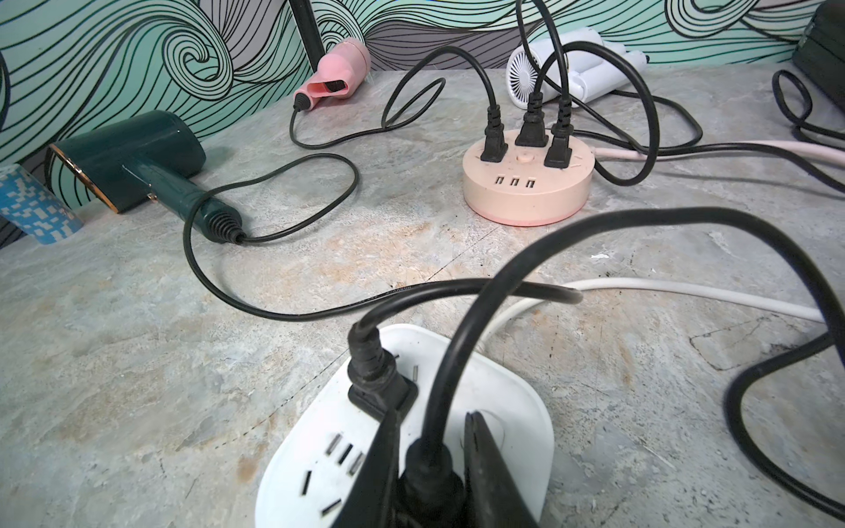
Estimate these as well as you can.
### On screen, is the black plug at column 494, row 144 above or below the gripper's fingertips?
above

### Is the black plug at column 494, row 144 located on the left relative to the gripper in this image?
no

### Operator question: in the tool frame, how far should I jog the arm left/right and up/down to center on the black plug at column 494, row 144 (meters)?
right 0.05 meters; up 0.06 meters

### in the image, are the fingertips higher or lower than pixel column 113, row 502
higher

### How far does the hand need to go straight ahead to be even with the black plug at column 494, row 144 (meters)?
0.20 meters

